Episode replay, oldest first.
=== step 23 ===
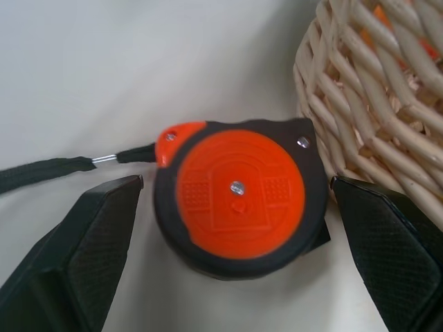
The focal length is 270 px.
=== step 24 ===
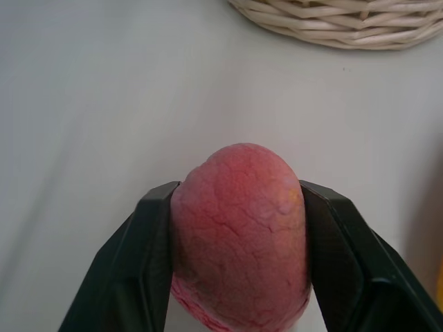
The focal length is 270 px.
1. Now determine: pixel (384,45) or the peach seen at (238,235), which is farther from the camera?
pixel (384,45)
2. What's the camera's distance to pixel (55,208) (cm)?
14.4 cm
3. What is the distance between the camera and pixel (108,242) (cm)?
6.3 cm
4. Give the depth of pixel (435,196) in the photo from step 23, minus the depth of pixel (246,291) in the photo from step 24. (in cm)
2.1 cm
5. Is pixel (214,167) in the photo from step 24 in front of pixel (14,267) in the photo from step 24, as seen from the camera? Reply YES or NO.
YES
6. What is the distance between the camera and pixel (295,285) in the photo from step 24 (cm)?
7.0 cm
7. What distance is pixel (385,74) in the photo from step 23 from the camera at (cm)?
8.5 cm
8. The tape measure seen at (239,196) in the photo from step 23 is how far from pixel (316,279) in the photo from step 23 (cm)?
5.5 cm
